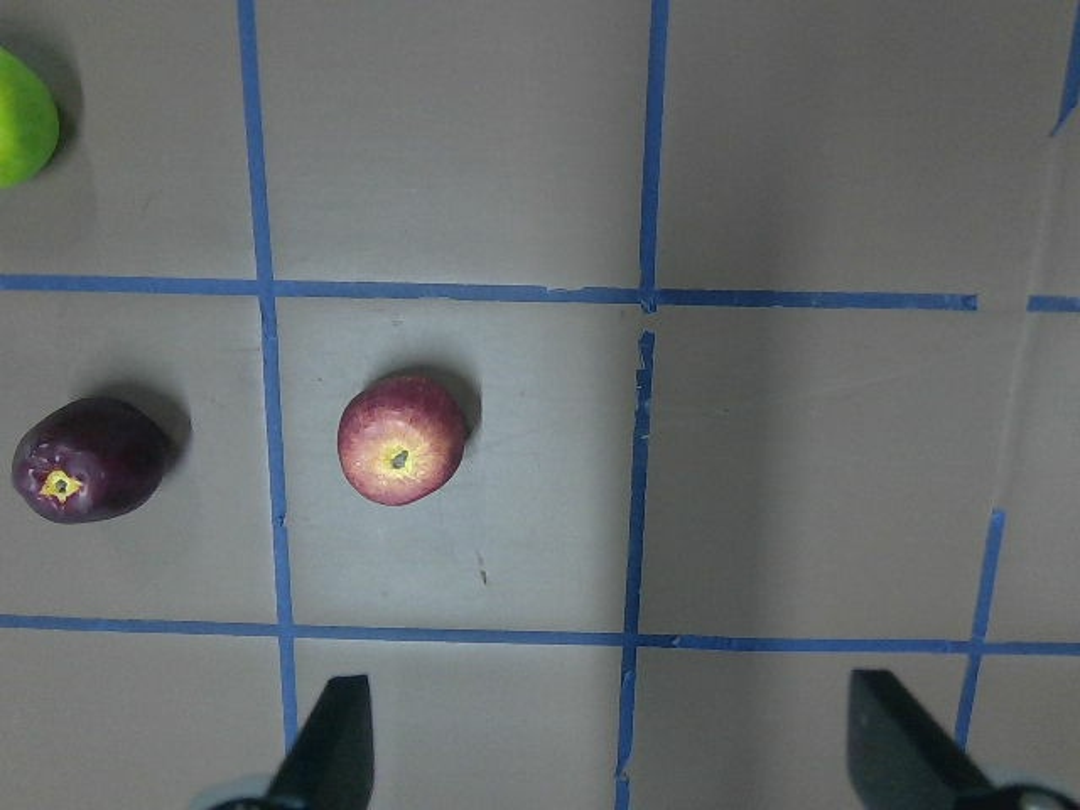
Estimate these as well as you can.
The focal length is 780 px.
- Can you estimate how far the red apple at 400,461 is from the dark purple apple at 88,461?
(A) 6.9 inches (B) 2.8 inches (C) 4.4 inches (D) 1.7 inches
- (A)
- how far away is the red apple at 400,461 from the camera in this shot
(A) 38.9 inches (B) 17.8 inches (C) 185.1 inches (D) 84.8 inches
- (B)
- Looking at the dark purple apple at 88,461, how wide is it?
(A) 2.0 inches (B) 4.9 inches (C) 7.5 inches (D) 3.2 inches
- (D)
